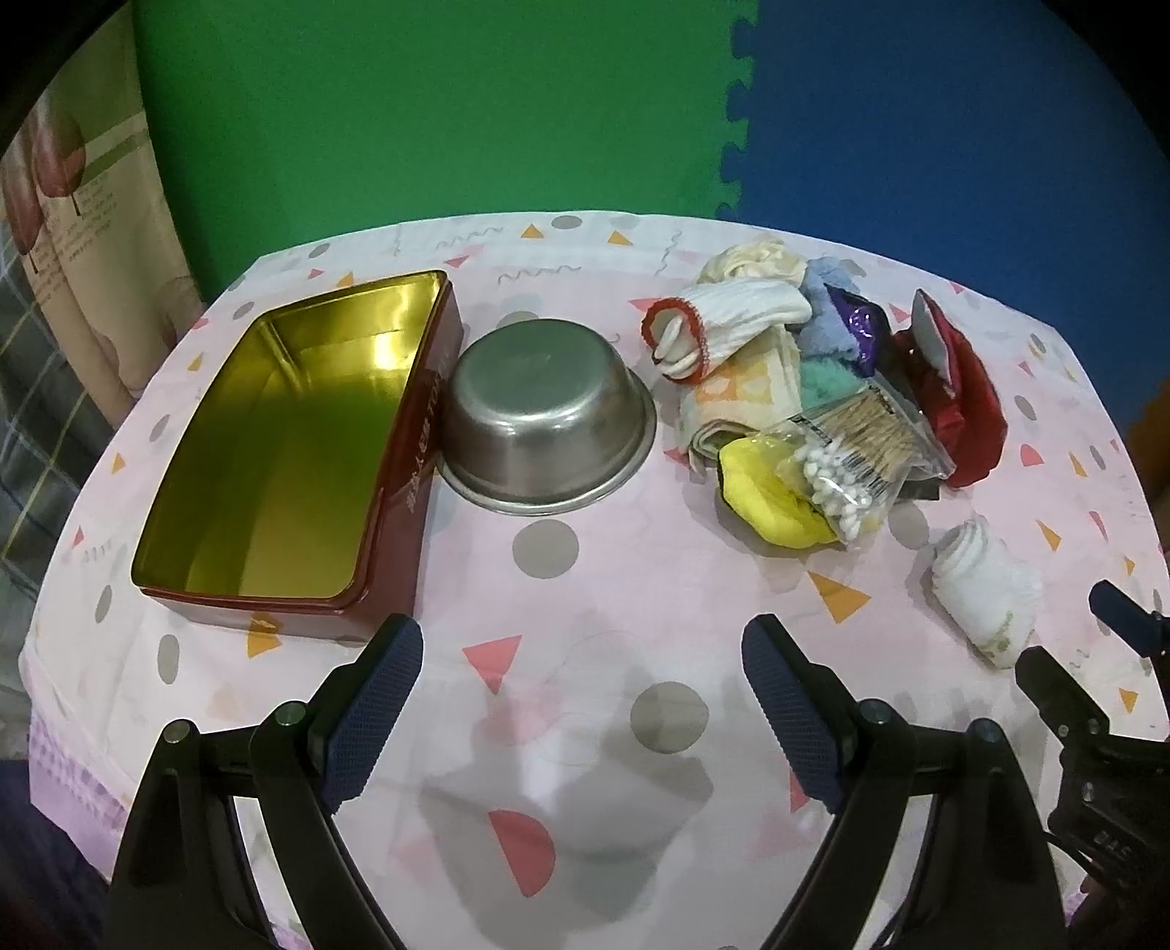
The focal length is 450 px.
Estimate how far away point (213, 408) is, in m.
0.23
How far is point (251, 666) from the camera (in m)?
0.18
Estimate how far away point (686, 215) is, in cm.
41.1
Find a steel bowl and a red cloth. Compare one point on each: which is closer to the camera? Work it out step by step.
Steel bowl: at (546, 417), depth ≈ 20.7 cm
Red cloth: at (964, 413), depth ≈ 18.3 cm
Compare the depths: 18.3 < 20.7
Closer to the camera: red cloth
